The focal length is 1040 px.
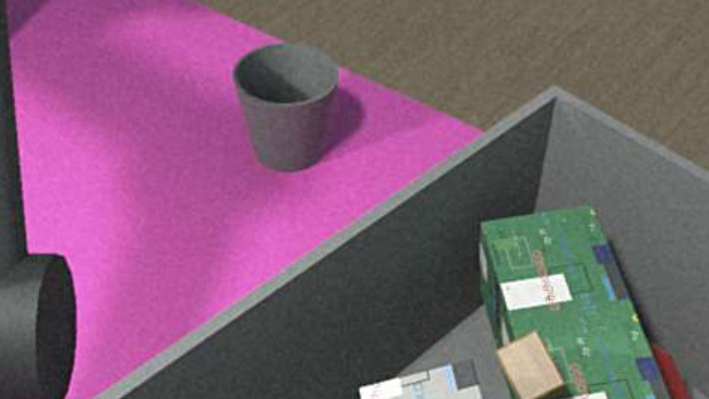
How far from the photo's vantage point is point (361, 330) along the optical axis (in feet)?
2.09

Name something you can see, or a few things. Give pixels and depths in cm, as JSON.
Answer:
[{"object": "cup", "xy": [287, 81], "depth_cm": 87.8}, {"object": "block", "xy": [531, 371], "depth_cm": 52.9}]

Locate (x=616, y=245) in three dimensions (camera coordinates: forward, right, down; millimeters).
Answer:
(691, 177, 31)

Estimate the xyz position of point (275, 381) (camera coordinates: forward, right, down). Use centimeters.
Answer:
(59.0, -4.5, 10.3)

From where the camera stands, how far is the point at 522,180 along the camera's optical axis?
2.280 feet

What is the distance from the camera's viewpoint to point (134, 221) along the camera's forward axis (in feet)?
2.69

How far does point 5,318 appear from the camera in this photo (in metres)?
0.46

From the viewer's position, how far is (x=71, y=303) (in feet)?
1.71

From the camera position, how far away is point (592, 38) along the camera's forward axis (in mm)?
2637

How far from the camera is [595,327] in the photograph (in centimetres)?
57.7

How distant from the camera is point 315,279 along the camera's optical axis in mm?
565

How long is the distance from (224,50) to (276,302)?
0.49 m
